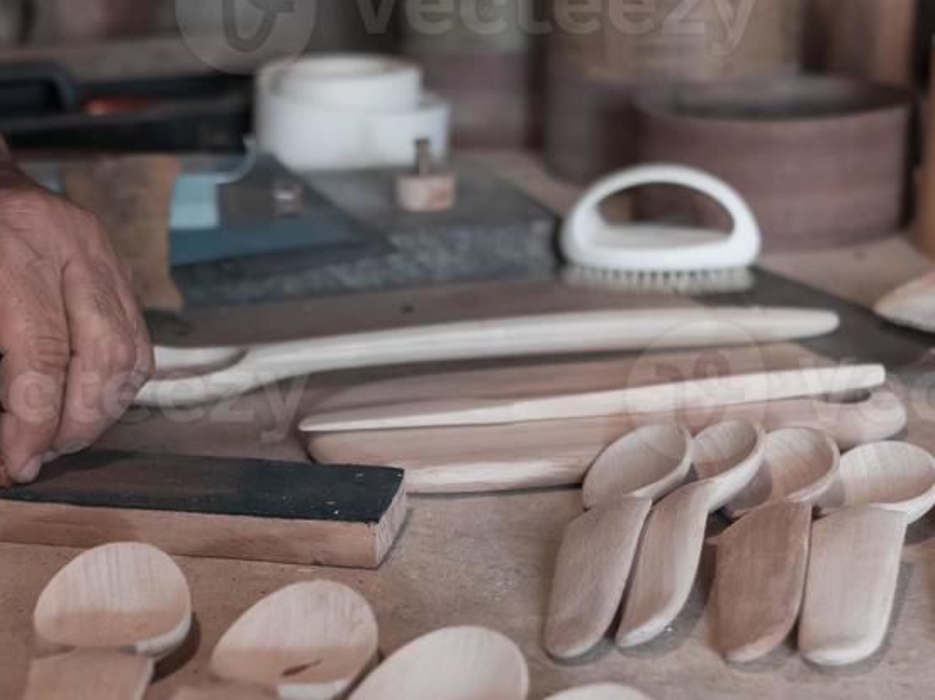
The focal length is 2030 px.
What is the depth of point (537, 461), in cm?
67.6
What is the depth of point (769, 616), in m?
0.58
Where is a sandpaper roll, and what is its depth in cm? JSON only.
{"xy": [788, 155], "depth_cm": 92.0}
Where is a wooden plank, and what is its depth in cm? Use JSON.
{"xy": [156, 507], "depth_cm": 63.3}
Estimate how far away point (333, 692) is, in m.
0.55
